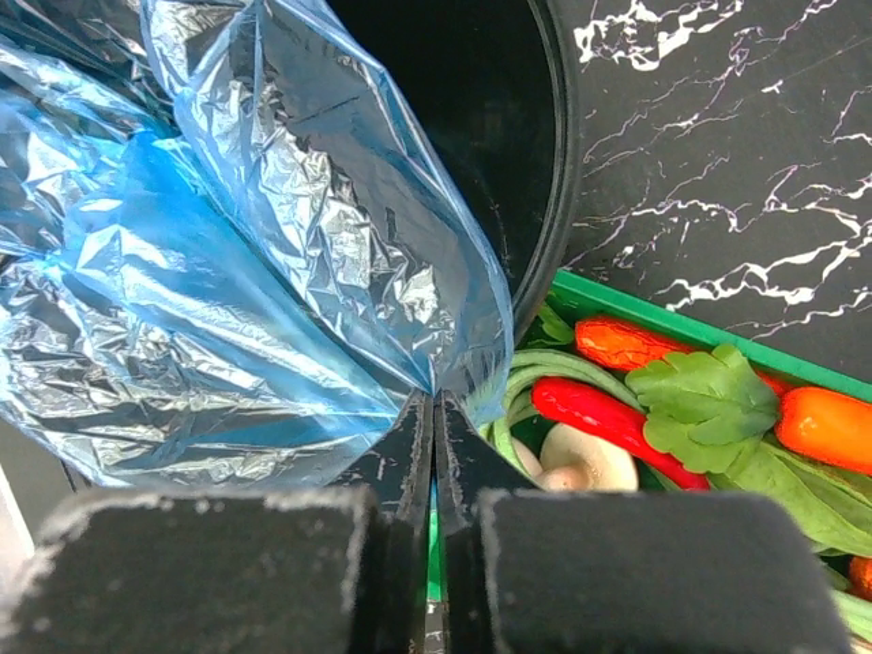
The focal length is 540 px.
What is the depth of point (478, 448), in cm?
9.9
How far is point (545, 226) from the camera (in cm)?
17.1
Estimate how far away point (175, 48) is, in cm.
16.2
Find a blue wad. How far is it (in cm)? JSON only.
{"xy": [247, 258], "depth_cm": 17.8}
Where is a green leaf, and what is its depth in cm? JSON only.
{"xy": [713, 395], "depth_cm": 35.7}
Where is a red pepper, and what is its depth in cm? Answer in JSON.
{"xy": [570, 402], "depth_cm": 36.7}
